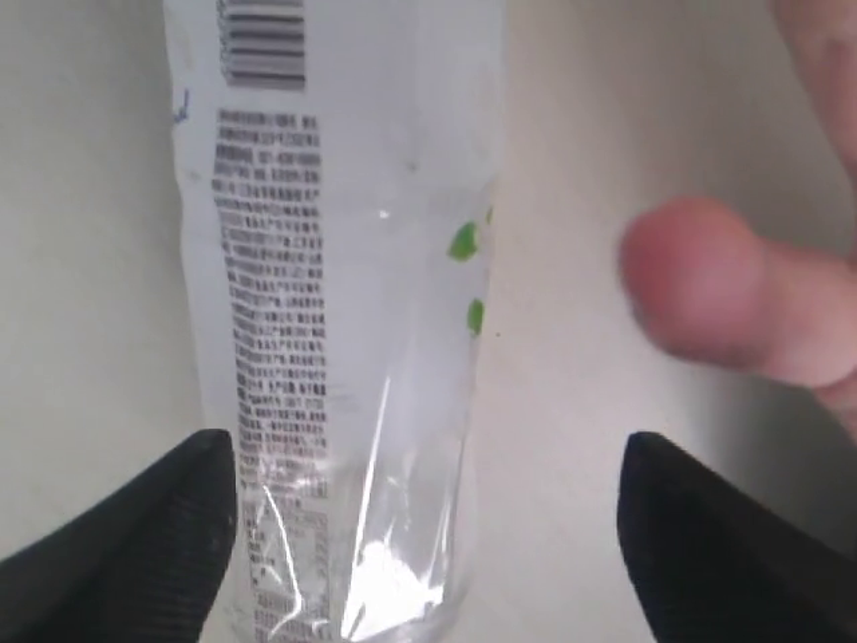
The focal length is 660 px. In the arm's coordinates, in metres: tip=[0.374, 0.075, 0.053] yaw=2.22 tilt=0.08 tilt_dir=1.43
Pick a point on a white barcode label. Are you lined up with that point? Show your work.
White barcode label: at (263, 32)
Spot straight below the gripper: (420, 438)
Offset right in the picture ~ -0.025 m
Offset up in the picture ~ 0.073 m
Picture right, in the arm's axes = (cos(yaw), sin(yaw)) = (cos(2.22), sin(2.22)) = (-0.605, 0.797)
Picture up, in the arm's axes = (-sin(yaw), cos(yaw)) = (-0.797, -0.605)
Move = offset right * picture right + offset up * picture up = -0.025 * (-0.605, 0.797) + 0.073 * (-0.797, -0.605) = (-0.043, -0.064) m
Target = tip + move = (0.374, 0.075) + (-0.043, -0.064) = (0.331, 0.011) m
Length of the move = sqrt((-0.043)**2 + (-0.064)**2) = 0.077 m
Lined up (within 0.02 m)? 0.077 >= 0.02, so no
